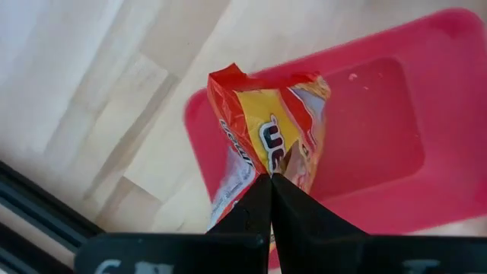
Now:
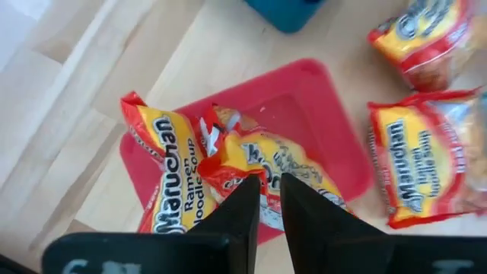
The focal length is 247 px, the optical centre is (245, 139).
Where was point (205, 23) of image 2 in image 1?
out of view
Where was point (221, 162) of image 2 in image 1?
moved
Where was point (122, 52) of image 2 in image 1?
out of view
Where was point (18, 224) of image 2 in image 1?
[71, 173]
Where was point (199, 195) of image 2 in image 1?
hidden
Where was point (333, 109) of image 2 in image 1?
[468, 88]
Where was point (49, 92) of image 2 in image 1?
[94, 29]
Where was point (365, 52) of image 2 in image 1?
out of view
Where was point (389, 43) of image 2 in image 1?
out of view
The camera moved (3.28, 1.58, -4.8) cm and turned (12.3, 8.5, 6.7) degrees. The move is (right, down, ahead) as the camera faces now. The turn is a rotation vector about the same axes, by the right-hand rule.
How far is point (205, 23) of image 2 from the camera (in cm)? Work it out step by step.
Match in image 1: out of view, so can't triangulate
Estimated depth ≈ 27.8 cm
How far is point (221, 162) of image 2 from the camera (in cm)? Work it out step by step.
Match in image 1: it moved, so can't triangulate
Estimated depth ≈ 13.4 cm
